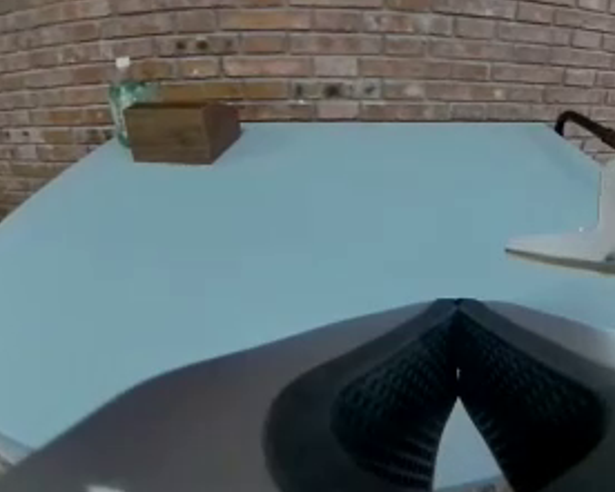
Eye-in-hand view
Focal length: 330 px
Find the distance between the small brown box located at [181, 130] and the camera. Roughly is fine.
67 centimetres

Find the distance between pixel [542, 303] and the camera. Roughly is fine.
34 centimetres

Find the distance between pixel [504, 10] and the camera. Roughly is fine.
59 centimetres

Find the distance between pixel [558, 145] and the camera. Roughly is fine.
62 centimetres

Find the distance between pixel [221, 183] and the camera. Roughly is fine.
65 centimetres

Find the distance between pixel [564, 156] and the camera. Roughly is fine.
58 centimetres

